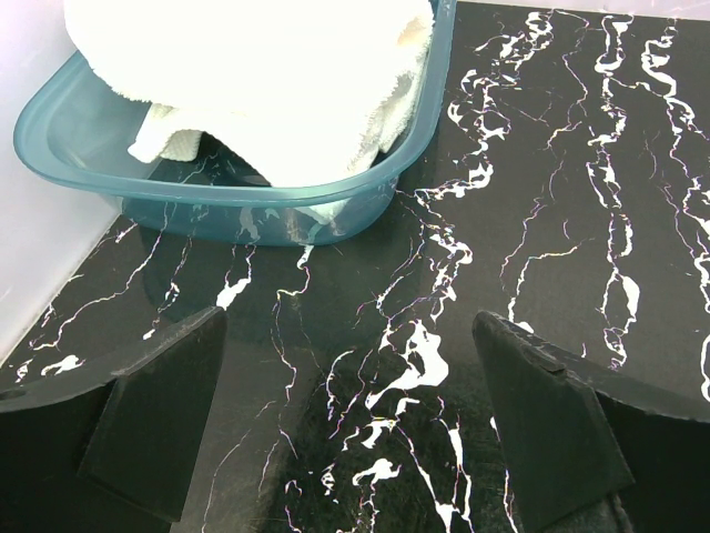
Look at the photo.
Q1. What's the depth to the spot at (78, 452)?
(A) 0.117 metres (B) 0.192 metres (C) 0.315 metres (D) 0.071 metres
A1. D

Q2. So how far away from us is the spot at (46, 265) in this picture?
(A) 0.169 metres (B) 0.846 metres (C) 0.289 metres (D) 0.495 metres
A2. C

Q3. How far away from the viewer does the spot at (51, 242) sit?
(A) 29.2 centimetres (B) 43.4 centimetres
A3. A

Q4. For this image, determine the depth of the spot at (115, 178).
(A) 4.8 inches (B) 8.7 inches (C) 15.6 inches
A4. B

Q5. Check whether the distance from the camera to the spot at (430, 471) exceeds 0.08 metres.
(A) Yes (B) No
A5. A

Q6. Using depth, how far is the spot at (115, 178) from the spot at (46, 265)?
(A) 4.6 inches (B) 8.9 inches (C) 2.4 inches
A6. A

